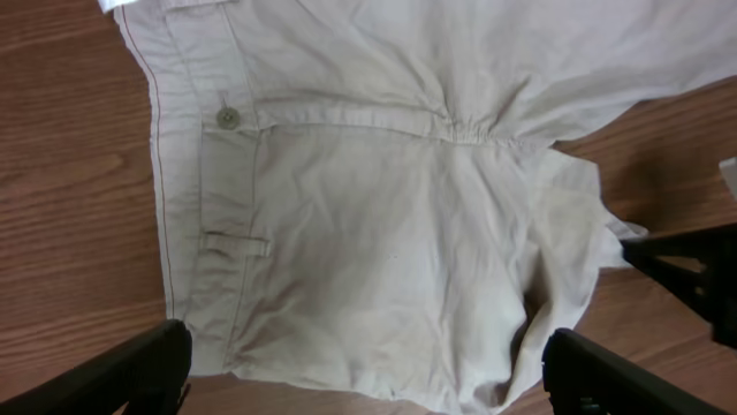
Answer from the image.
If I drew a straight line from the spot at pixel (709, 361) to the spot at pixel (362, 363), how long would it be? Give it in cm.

about 37.0 cm

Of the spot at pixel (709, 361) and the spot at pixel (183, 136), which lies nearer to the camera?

the spot at pixel (183, 136)

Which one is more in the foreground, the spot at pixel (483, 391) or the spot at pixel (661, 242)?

the spot at pixel (661, 242)

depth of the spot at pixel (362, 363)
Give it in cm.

about 34.0 cm

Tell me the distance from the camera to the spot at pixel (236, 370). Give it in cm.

about 33.3 cm

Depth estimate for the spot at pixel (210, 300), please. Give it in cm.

about 32.1 cm

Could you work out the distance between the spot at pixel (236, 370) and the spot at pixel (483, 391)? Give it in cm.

about 22.9 cm

